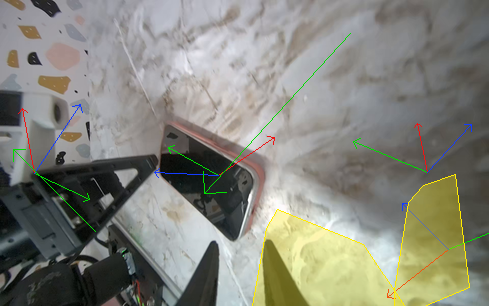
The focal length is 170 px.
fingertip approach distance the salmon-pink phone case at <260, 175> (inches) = 2.6
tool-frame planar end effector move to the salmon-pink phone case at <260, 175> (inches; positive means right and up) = 0.7, 0.1
